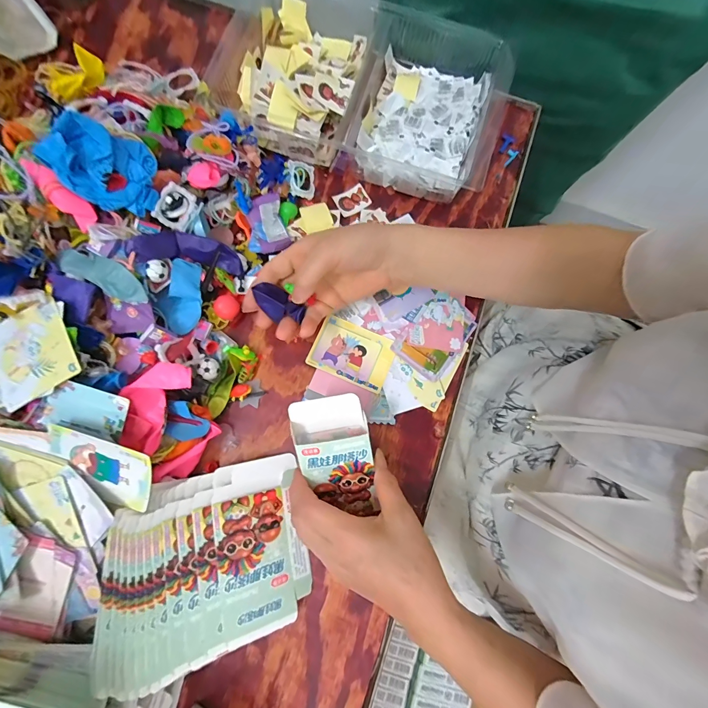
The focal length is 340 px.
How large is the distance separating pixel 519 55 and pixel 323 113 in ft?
1.30

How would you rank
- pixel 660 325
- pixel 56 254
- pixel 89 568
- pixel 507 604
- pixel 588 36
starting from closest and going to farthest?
1. pixel 660 325
2. pixel 89 568
3. pixel 56 254
4. pixel 507 604
5. pixel 588 36

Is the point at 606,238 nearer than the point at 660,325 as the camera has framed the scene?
No

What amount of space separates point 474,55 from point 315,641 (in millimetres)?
681

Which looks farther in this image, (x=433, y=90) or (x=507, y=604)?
(x=433, y=90)

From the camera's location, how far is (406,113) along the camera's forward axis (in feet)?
1.38

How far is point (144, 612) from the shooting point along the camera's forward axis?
0.27 m

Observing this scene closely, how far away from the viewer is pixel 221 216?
0.38 meters

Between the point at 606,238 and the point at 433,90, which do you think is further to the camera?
the point at 433,90

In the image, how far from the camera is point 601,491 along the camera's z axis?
228 millimetres

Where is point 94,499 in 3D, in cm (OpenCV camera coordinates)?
(-21.6, 12.1, 28.0)

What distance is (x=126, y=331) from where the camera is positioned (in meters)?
0.33

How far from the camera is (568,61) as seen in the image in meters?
0.52

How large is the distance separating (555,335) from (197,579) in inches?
18.19

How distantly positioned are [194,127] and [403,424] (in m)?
0.40

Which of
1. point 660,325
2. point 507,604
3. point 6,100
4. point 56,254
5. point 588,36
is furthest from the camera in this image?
point 588,36

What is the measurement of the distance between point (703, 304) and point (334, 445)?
0.29m

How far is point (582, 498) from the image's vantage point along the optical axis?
23.2 centimetres

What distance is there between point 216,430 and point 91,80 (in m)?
0.38

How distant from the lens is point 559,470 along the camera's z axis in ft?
0.86

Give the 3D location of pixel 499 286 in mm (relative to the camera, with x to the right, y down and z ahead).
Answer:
(139, -65, 322)

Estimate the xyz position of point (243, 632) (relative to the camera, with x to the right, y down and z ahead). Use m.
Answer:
(-0.097, 0.244, 0.295)

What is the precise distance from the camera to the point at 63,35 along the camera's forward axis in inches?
16.84
